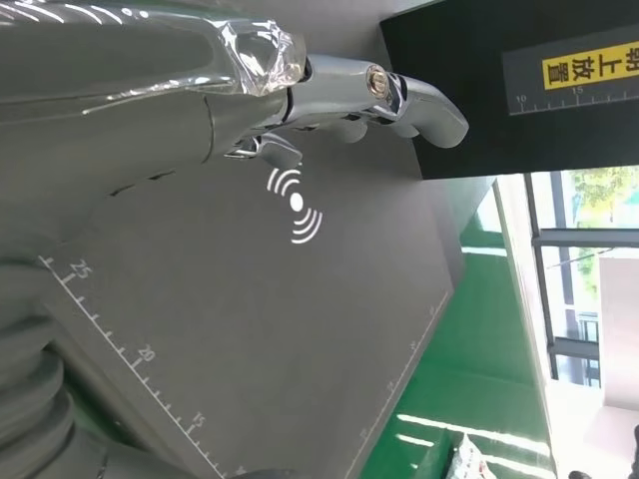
Q1. From the camera, how far is the spot at column 581, row 46?
A) 20.2 inches B) 38.7 inches C) 10.5 inches
A1. C

Q2. What's the camera depth reading for the spot at column 501, row 150?
A) 27.8 inches B) 13.1 inches
A2. B

Q3. Taking depth into account, what's the distance between the spot at column 631, row 129 and the spot at column 581, row 46?
A) 1.1 inches B) 1.7 inches C) 0.7 inches D) 2.6 inches
A3. D

Q4. What distance separates the spot at column 631, row 129 from the camera?
A) 10.8 inches B) 5.5 inches
A4. A

Q5. What's the depth of the spot at column 514, row 89 in this frame?
A) 2.5 inches B) 12.0 inches C) 5.5 inches
A5. B

Q6. Give an estimate of the distance between the spot at column 514, row 89 and the spot at column 142, row 423.
A) 12.3 inches B) 27.1 inches C) 40.3 inches D) 18.3 inches
A6. A

Q7. how far apart the spot at column 277, row 225 and the spot at column 625, row 48
A) 9.6 inches B) 5.9 inches
A7. A

Q8. distance camera the spot at column 142, row 423
A) 7.7 inches B) 3.8 inches
A8. A

